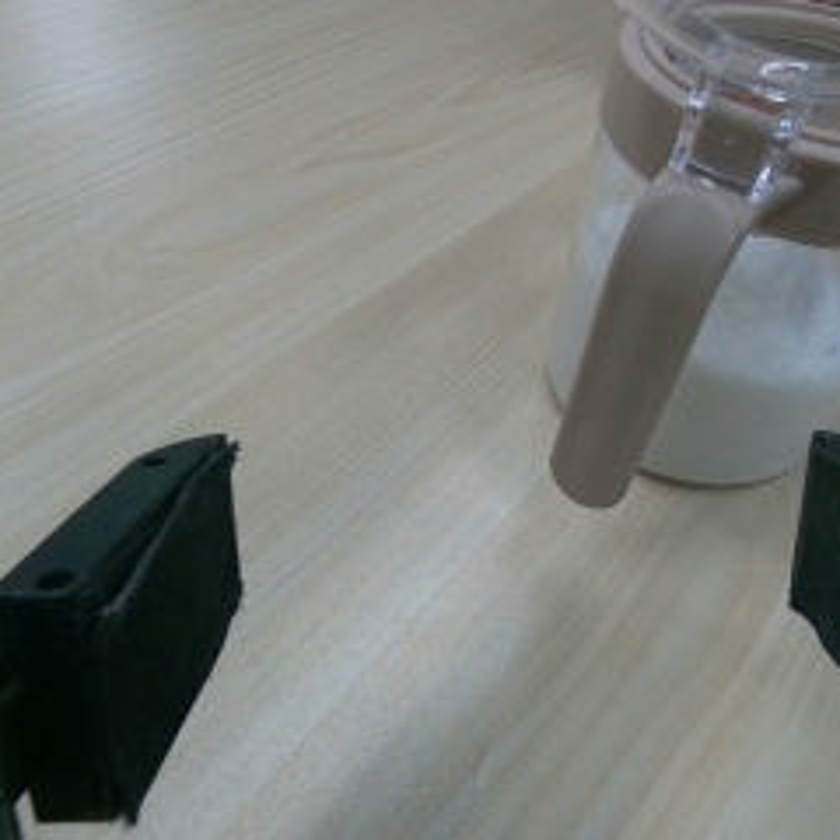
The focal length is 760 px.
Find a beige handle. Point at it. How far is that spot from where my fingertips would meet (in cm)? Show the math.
Where the fingertips would meet: pixel (523, 471), depth ≈ 11.4 cm
Beige handle: pixel (691, 218), depth ≈ 12.2 cm
Ahead = object depth - fingertip depth = 12.2 - 11.4 = 0.8 cm
Right of the fingertips ≈ 2.8 cm
Down from the fingertips ≈ -4.0 cm
Total distance = √(ahead² + right² + down²) = √(0.8² + 2.8² + (-4.0)²) = 4.9 cm
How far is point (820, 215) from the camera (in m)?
0.13
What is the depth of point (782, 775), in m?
0.15
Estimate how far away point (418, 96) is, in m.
0.34
